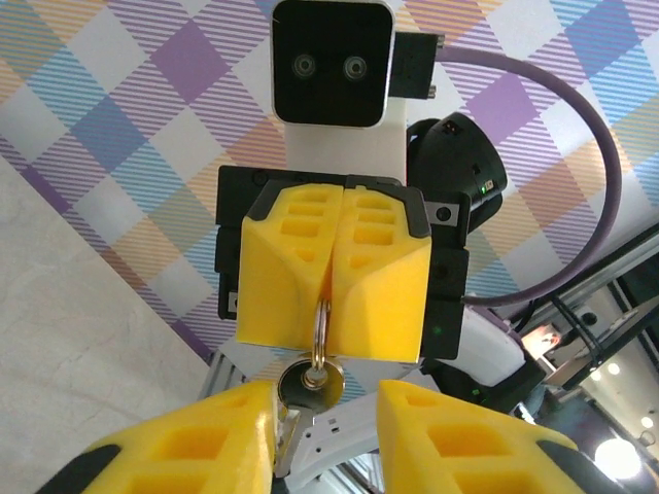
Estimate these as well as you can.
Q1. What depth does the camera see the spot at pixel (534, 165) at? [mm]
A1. 674 millimeters

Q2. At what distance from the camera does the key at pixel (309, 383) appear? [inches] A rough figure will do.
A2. 4 inches

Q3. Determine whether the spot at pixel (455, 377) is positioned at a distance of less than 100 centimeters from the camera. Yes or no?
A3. Yes

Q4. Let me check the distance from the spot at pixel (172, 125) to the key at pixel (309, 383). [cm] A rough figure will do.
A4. 64 centimeters

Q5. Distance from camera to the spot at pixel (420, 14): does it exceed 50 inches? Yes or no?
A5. No

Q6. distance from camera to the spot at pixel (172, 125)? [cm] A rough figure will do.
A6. 64 centimeters

